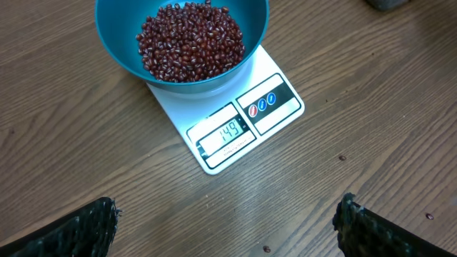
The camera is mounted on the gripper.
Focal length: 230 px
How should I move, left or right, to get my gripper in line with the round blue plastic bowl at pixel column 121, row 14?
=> left
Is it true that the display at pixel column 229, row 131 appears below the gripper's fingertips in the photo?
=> no
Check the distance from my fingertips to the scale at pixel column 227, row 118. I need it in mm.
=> 194 mm
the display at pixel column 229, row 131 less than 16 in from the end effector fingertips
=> yes
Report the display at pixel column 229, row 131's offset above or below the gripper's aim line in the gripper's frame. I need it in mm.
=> down: 55 mm
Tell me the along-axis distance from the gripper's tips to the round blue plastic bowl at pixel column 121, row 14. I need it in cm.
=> 20.6 cm
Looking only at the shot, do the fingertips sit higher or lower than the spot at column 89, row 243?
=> higher
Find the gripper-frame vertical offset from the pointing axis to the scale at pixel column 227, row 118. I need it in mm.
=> down: 40 mm
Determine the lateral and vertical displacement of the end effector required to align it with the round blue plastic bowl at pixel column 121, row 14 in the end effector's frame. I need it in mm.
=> left: 116 mm, up: 74 mm
